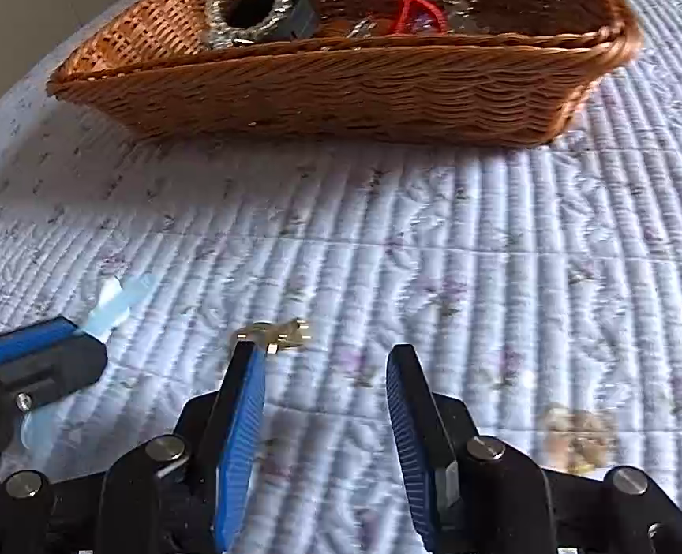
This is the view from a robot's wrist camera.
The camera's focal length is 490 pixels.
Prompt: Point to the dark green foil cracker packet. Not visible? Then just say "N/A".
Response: N/A

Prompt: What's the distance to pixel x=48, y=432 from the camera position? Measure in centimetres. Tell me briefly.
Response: About 15.1 centimeters from the camera.

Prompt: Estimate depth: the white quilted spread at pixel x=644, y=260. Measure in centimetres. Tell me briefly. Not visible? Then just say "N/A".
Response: Looks like 15.0 centimeters.

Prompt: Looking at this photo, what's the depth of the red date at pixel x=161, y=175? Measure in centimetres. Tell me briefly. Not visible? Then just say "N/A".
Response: N/A

